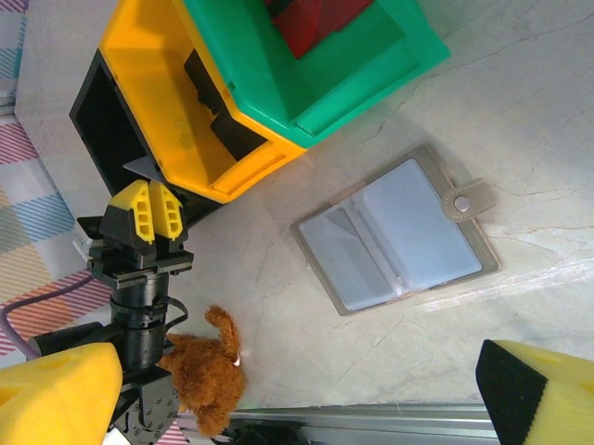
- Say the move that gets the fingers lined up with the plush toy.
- 11.7 cm to the left, 30.6 cm down
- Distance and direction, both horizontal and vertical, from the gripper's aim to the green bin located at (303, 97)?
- 0.6 cm to the right, 3.5 cm up
